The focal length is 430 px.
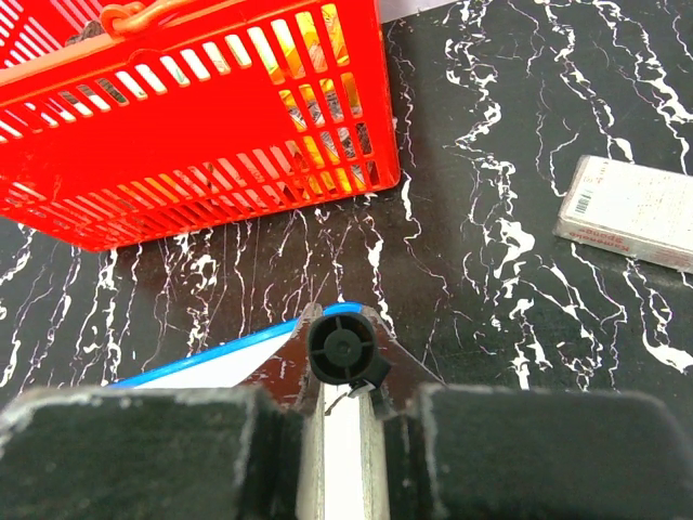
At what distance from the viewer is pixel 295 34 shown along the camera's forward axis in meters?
0.251

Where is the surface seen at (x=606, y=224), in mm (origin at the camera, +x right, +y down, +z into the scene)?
(194, -30, 319)

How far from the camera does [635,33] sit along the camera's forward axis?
430 millimetres

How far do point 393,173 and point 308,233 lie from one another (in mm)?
106

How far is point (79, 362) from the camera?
1.460 feet

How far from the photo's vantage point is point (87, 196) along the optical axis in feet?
1.289

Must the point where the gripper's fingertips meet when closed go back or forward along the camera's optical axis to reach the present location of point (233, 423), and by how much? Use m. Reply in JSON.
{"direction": "back", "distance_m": 0.113}

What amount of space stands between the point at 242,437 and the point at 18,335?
59.1 centimetres

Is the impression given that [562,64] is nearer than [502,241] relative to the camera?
No

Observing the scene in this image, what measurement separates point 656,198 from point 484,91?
0.691 feet

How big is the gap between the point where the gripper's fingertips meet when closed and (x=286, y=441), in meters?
0.102

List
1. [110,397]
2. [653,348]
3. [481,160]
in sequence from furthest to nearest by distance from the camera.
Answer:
[481,160] > [653,348] > [110,397]

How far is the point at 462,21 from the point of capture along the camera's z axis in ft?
1.684

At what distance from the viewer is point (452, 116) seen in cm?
44.9

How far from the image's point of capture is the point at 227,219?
44.9 centimetres

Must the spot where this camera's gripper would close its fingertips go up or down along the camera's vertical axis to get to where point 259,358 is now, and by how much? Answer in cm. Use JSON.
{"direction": "down", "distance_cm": 3.1}

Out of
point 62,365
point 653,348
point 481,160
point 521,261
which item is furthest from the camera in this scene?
point 62,365

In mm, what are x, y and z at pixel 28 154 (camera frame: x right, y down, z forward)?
(-255, -87, 332)

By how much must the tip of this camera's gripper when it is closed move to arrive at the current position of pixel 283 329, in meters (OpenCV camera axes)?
(-0.034, 0.015, 0.077)

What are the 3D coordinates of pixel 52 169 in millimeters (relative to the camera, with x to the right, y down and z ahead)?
(-251, -80, 353)

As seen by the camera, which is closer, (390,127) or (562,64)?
(390,127)

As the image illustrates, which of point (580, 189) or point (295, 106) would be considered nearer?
point (295, 106)

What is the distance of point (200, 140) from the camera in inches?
13.12

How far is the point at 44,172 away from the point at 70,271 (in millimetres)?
196

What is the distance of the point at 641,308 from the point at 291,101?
302 millimetres

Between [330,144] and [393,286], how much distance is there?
0.135 meters

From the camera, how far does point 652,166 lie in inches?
14.18
